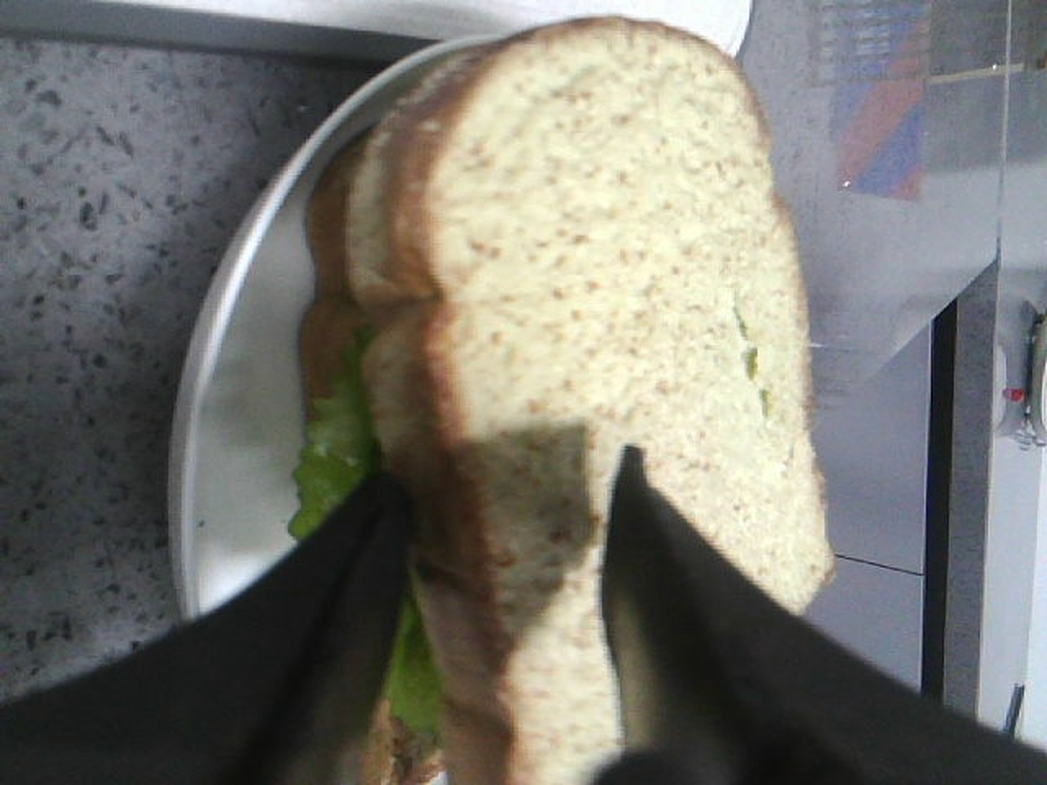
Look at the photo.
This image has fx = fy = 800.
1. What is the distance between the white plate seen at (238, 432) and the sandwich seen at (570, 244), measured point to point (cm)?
About 6.8 centimeters
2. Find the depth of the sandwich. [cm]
About 12.8 centimeters
